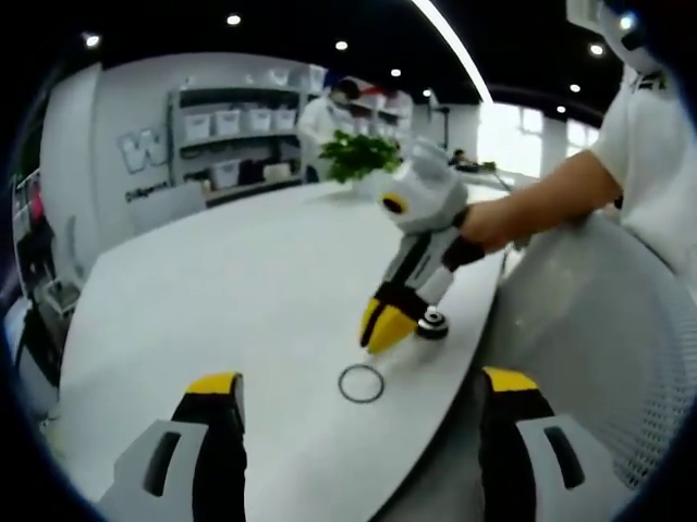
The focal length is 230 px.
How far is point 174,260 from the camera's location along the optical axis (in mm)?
460

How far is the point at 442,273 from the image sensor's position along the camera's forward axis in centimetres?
17.8

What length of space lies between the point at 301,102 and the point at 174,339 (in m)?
2.625

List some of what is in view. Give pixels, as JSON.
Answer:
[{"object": "ring", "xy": [359, 383]}]

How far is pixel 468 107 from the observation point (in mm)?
3563

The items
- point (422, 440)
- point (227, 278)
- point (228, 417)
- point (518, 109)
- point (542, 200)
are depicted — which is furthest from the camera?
point (518, 109)

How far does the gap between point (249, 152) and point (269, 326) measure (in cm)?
268.0

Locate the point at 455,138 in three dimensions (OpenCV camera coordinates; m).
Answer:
(2.101, -2.726, 4.007)

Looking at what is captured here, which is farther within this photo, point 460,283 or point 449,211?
point 460,283

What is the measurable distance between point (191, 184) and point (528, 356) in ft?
4.702

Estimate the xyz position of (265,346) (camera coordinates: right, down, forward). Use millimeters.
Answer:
(-107, 93, 246)

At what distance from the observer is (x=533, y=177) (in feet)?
10.703

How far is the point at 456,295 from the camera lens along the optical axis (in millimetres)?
331

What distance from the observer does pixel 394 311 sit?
0.187 meters

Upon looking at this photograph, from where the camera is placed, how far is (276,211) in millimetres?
803

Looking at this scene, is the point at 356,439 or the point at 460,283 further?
the point at 460,283

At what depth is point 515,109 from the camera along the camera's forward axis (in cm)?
295.5

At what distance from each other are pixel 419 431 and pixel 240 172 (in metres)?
2.529
